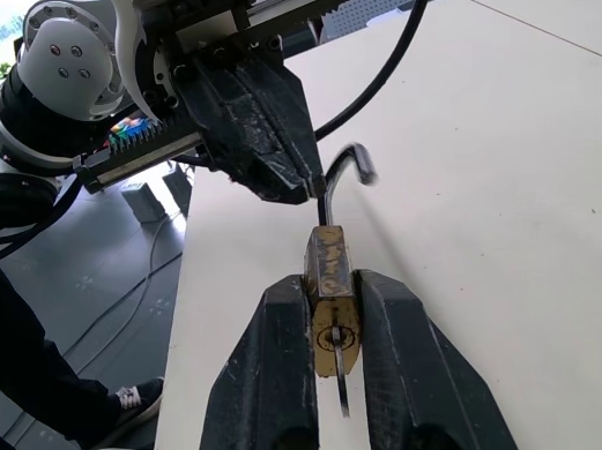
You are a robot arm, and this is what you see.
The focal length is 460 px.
The distance from the spot at pixel column 533, row 259 to the brass padlock seen at column 328, row 298 is 20 cm.
The spot at pixel column 533, row 259 is at a depth of 25 cm.
The brass padlock seen at column 328, row 298 has a depth from the camera of 9 cm.
